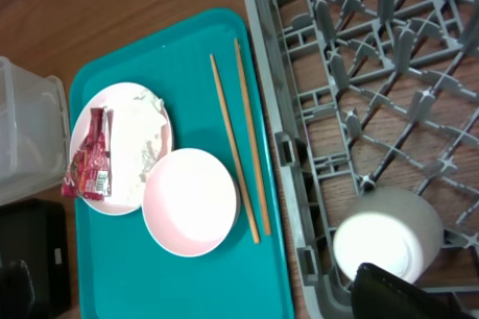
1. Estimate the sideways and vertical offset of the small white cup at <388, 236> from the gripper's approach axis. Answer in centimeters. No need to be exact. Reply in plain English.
You'd move 13 cm right and 7 cm down.
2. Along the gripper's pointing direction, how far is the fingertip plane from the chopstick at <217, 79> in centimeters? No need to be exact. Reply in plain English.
35 cm more.
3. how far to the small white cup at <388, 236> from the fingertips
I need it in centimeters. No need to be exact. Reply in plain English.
Estimated at 19 cm.
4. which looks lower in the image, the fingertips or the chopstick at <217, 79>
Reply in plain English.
The fingertips are lower in the image.
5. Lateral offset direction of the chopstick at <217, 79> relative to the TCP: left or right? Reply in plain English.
right
